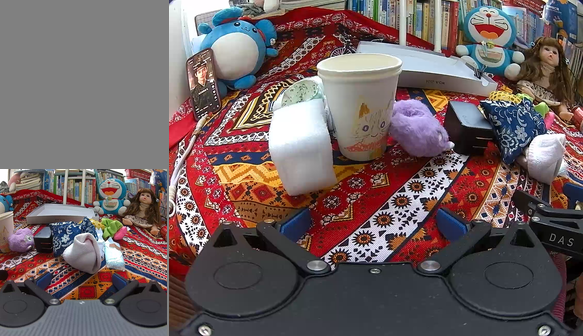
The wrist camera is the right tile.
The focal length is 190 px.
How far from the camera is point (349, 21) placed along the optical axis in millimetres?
440

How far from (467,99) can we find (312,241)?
0.342m

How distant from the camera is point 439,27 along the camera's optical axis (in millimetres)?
448

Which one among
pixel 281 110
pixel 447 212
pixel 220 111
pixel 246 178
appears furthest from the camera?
pixel 220 111

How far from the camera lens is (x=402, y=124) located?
7.09 inches

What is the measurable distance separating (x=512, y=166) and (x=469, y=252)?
18.1 centimetres

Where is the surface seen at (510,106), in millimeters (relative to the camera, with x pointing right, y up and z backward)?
(165, 69, -186)

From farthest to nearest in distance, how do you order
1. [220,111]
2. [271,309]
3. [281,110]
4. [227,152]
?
[220,111]
[227,152]
[281,110]
[271,309]

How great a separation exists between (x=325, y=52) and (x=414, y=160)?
1.494 ft

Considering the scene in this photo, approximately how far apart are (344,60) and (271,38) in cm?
41.8

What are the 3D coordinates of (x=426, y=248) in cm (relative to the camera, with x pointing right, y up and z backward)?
(3.8, -6.4, -13.0)

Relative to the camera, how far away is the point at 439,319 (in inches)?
1.40

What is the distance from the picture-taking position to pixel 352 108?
155 mm

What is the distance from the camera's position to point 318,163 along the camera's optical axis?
144 millimetres

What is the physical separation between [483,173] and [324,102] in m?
0.178

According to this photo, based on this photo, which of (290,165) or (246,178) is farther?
(246,178)

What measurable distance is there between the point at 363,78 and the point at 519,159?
19.6cm

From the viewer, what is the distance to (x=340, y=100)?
15.1cm

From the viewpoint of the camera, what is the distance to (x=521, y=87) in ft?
1.267

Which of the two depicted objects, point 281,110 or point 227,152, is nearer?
point 281,110

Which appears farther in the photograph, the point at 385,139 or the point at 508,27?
the point at 508,27

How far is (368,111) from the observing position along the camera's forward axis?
158 mm

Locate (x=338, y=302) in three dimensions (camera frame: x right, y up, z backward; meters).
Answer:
(-0.010, -0.039, -0.043)
